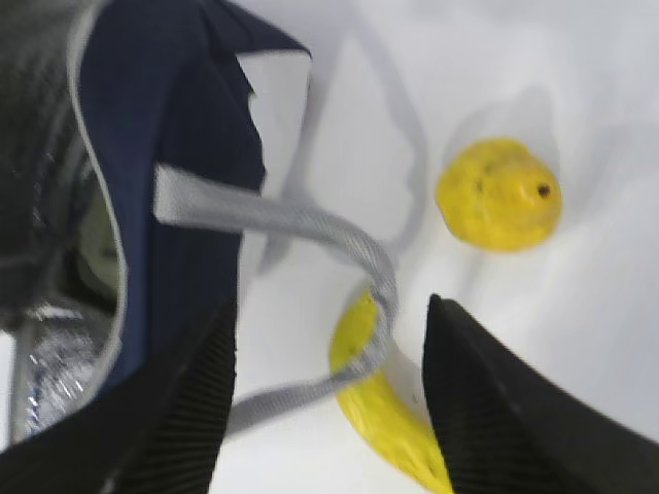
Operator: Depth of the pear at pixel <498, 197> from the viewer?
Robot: approx. 0.27 meters
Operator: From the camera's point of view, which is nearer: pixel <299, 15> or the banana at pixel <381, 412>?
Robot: the banana at pixel <381, 412>
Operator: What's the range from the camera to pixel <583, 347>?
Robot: approx. 0.32 meters
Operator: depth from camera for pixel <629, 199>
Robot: approx. 0.33 meters
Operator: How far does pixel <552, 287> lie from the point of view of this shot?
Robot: approx. 0.33 meters
